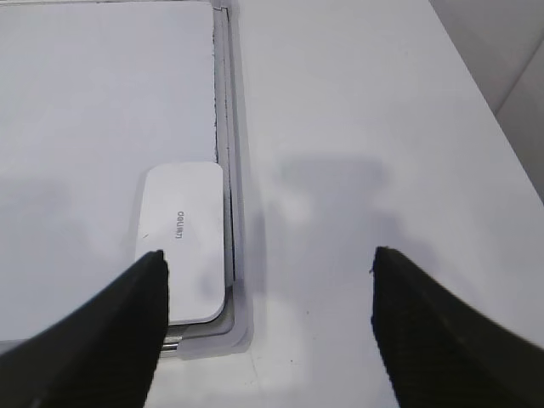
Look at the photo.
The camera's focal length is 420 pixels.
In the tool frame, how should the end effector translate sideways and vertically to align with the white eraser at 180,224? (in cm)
The gripper should go 6.1 cm to the left and 7.5 cm down.

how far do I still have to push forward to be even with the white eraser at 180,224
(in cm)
Looks like 16.4 cm.

